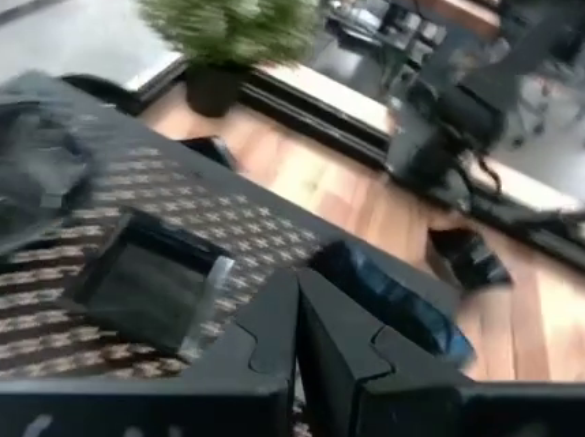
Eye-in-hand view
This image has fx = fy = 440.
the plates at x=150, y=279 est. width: 58 mm
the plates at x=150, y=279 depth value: 207 mm
